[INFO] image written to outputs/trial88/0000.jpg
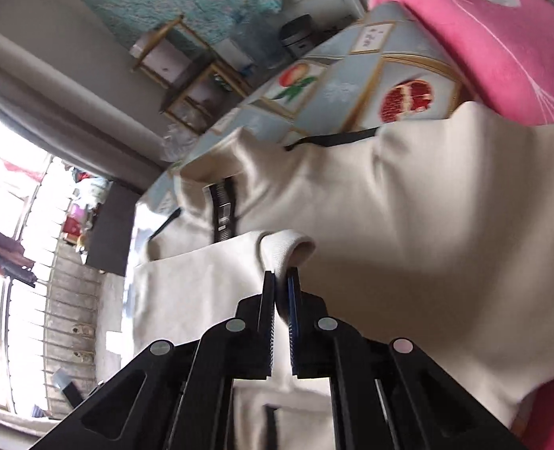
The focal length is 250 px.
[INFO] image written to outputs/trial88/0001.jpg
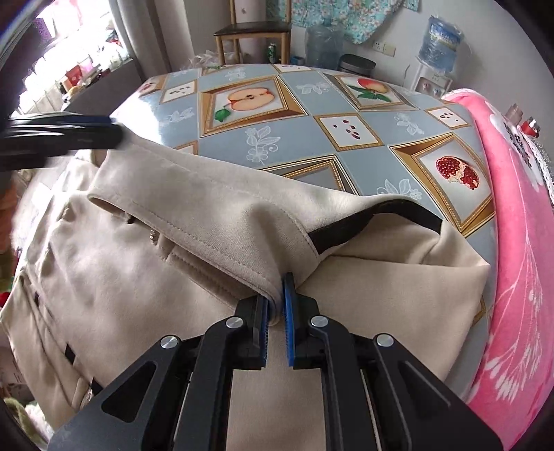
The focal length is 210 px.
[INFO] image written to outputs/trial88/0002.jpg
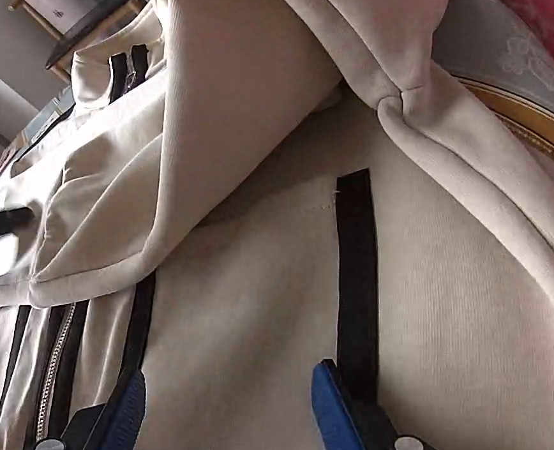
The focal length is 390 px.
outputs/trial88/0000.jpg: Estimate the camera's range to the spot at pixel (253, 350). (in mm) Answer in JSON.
{"answer_mm": 70}
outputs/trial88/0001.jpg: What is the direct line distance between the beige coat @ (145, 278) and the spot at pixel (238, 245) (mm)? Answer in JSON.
{"answer_mm": 90}
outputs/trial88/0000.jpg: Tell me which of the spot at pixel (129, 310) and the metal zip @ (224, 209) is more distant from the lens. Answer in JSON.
{"answer": "spot at pixel (129, 310)"}
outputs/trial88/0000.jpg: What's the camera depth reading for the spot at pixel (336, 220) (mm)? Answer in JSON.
{"answer_mm": 196}
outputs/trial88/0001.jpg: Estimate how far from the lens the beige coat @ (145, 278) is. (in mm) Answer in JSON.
{"answer_mm": 138}
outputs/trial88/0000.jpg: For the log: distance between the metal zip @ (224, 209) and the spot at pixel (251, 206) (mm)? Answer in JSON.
{"answer_mm": 40}
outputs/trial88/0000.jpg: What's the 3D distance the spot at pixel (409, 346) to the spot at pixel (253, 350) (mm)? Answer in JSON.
{"answer_mm": 50}
